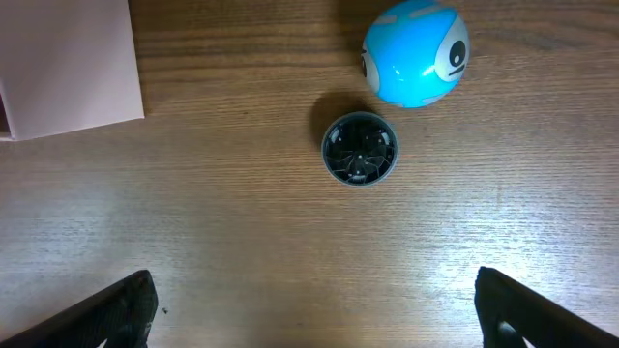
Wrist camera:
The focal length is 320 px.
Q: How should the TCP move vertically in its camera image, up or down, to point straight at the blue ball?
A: Up
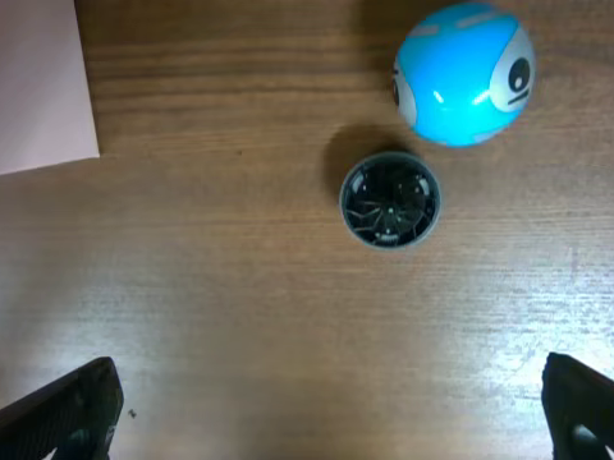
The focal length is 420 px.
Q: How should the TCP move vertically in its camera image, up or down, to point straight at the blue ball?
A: Up
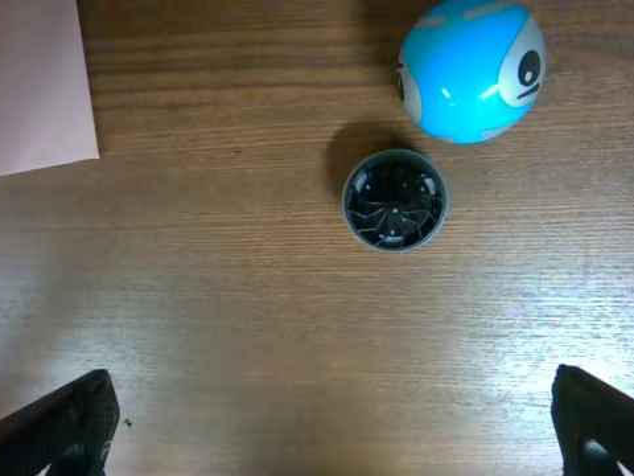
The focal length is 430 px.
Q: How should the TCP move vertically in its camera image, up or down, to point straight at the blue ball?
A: Up
